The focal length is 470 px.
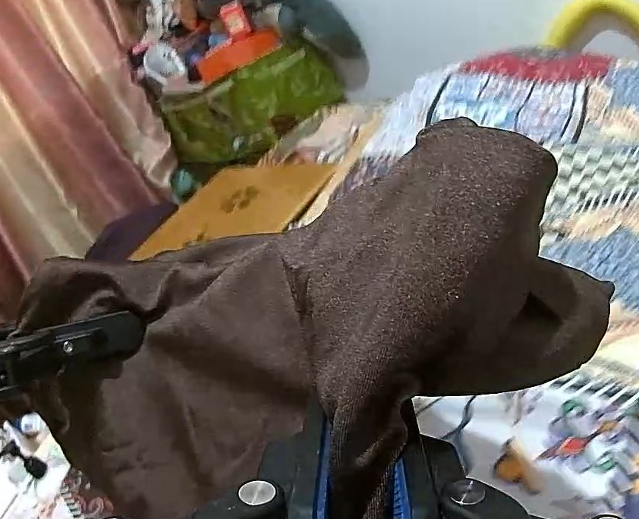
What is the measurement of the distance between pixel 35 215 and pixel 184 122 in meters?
0.65

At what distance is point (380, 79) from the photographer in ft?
5.37

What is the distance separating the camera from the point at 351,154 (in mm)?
717

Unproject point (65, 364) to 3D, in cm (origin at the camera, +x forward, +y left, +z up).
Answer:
(18.4, 11.4, -4.5)

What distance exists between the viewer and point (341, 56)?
1.62m

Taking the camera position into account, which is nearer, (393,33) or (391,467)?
(391,467)

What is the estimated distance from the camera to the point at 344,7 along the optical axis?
1.50 m

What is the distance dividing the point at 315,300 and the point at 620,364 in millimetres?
192

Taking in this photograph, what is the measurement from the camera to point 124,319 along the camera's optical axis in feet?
0.64

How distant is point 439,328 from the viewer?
0.10 metres

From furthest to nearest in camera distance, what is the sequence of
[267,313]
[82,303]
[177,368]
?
1. [82,303]
2. [177,368]
3. [267,313]

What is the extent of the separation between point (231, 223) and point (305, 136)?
0.35 meters

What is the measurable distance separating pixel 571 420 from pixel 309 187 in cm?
62.1

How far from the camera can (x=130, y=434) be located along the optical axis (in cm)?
17.0

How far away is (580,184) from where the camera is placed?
1.407 feet

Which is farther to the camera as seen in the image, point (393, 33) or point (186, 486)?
point (393, 33)

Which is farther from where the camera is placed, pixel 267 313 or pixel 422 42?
pixel 422 42

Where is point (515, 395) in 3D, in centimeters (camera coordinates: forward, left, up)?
(23.7, -10.8, -7.5)

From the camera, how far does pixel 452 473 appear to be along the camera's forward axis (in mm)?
82

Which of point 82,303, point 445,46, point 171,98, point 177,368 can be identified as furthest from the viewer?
point 171,98

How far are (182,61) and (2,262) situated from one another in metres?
0.99

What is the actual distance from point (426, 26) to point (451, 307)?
1542mm

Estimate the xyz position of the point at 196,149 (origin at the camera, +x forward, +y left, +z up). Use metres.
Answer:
(1.756, 0.482, 0.431)
